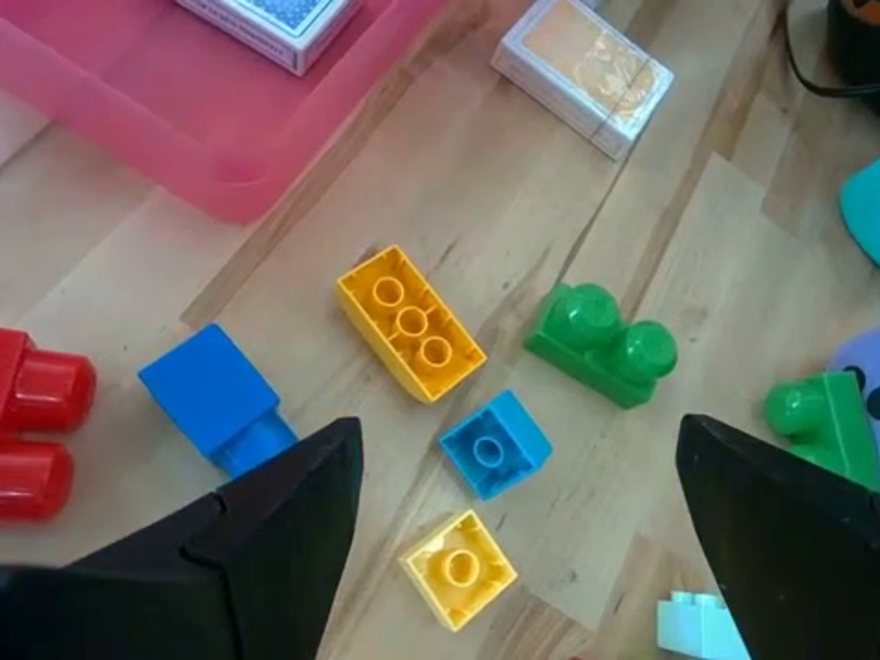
Quick one: depth of the green brick @ (616, 354) (cm)? Tell me briefly.
Maybe 26.7 centimetres.
distance from camera to the yellow brick @ (413, 330) (cm)? Tell me briefly.
25.5 centimetres.
Let's figure out how wide the yellow brick @ (413, 330) is. Measure in cm. Tell me briefly.
3.5 centimetres, roughly.
will need to grip the small blue brick @ (497, 448), how wide is it
Measure in cm. Tell me briefly.
About 3.7 centimetres.
length the green brick @ (616, 354) please
Measure in cm. Tell me briefly.
It measures roughly 6.1 centimetres.
What's the depth to the small blue brick @ (497, 448) (cm)? Tell me briefly.
About 24.2 centimetres from the camera.
Measure the yellow brick @ (413, 330) for me, longest side. Measure in cm. Tell me briefly.
Somewhere around 6.4 centimetres.
